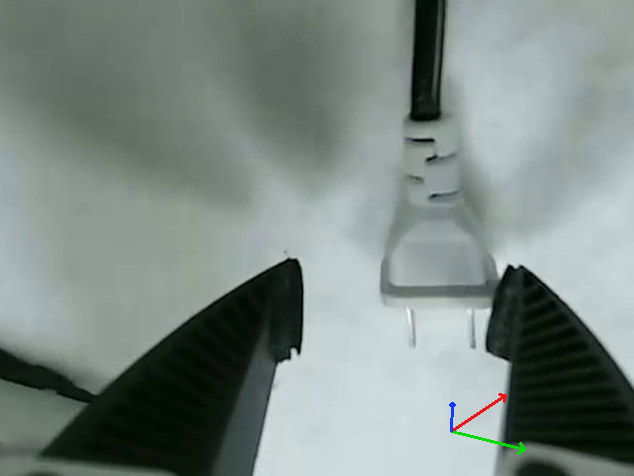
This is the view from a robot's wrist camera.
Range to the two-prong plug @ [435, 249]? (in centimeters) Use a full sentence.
The estimated depth of the two-prong plug @ [435, 249] from the camera is 13 cm.
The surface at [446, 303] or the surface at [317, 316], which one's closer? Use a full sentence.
Looking at the surface at [317, 316] and the surface at [446, 303], what sits nearer the lens is the surface at [446, 303].
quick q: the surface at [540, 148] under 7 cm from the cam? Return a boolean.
False
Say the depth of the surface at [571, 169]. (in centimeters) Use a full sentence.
In this image, the depth of the surface at [571, 169] is roughly 12 cm.
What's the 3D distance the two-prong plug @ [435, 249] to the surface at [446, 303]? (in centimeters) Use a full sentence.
As the crow flies, the two-prong plug @ [435, 249] to the surface at [446, 303] is 1 cm.
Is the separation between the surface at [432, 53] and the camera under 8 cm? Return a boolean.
False
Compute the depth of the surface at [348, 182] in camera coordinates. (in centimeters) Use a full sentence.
The distance between the camera and the surface at [348, 182] comes out to 13 cm.
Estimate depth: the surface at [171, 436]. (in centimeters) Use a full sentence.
The camera depth at the surface at [171, 436] is 9 cm.
